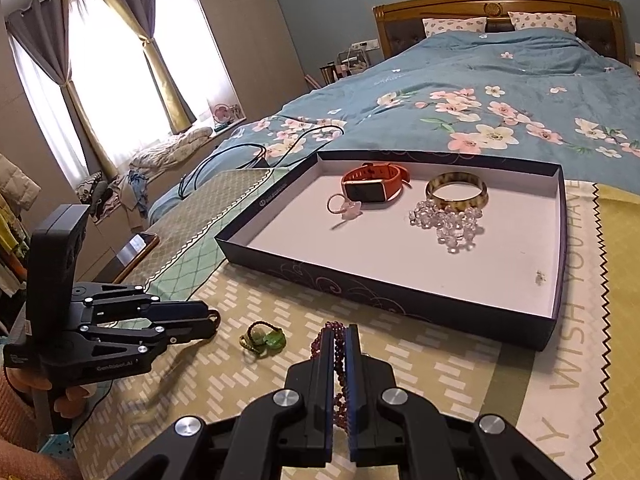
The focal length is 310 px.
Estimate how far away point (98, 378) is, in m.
0.15
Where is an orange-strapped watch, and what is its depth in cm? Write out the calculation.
Location: (369, 184)
Endpoints: (341, 183), (402, 183)
Span in pixels = 402 - 341 = 61 px
Actual span ≈ 6.4 cm
Depth = focal length × actual span / span in pixels = 310 × 6.4 / 61 = 32.5 cm
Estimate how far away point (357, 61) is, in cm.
224.2
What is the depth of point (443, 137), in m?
0.52
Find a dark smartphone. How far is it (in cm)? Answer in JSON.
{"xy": [140, 246], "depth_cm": 40.8}
